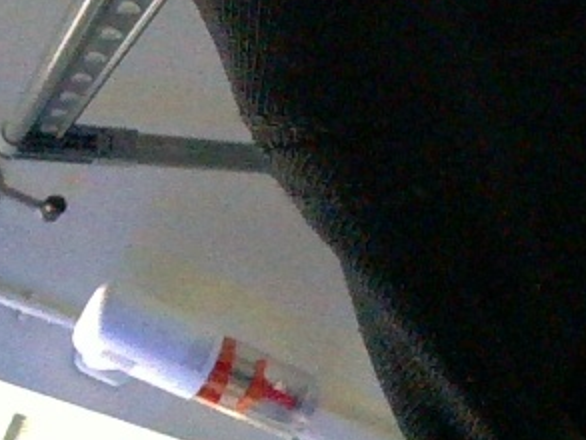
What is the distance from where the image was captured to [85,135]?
0.97 metres

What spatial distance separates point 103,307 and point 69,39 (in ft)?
1.25

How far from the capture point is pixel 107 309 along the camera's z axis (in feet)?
3.24

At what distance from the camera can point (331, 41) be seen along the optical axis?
0.07 meters

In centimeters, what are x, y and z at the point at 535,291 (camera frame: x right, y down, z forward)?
(2.3, 0.7, 7.3)

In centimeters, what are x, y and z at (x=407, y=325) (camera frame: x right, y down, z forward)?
(1.0, 0.9, 6.8)

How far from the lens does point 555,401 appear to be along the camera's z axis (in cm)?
7.2

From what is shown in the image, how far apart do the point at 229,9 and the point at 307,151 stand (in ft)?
0.05

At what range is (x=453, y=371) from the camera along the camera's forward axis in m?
0.07

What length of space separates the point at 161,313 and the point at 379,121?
97.4 cm

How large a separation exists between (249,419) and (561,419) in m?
1.04

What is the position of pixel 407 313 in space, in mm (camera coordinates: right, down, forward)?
(10, 8, 68)

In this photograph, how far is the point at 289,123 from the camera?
69mm

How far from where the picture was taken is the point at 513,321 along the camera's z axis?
7.1cm

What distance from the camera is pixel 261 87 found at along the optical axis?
2.75 inches

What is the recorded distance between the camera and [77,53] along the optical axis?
2.415 feet
